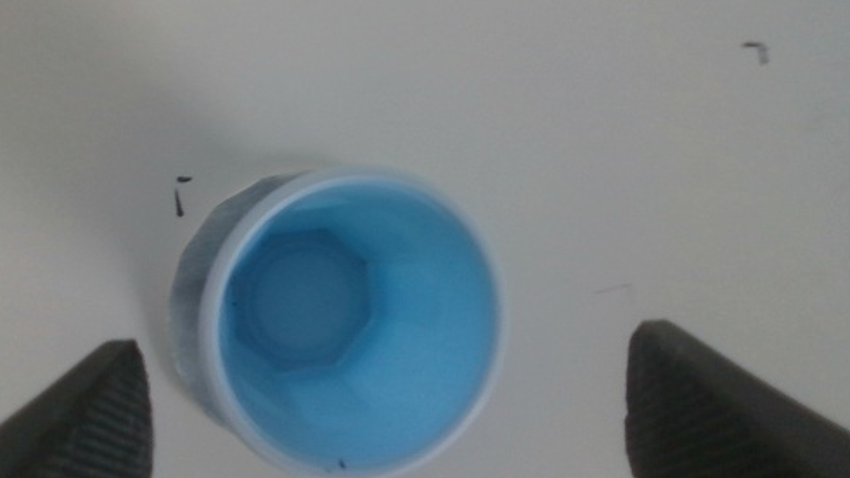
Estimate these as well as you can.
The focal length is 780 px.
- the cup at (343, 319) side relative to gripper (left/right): Left
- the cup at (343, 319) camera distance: 0.240 m
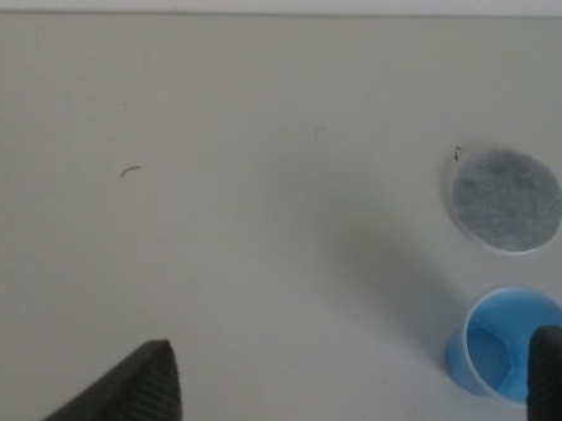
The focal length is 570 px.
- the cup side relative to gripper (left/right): Right
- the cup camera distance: 0.403 m
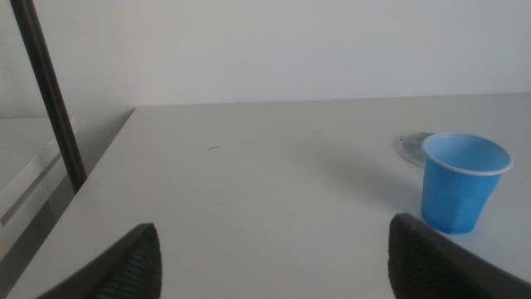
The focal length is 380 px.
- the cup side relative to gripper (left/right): Right
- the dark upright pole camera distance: 0.400 m
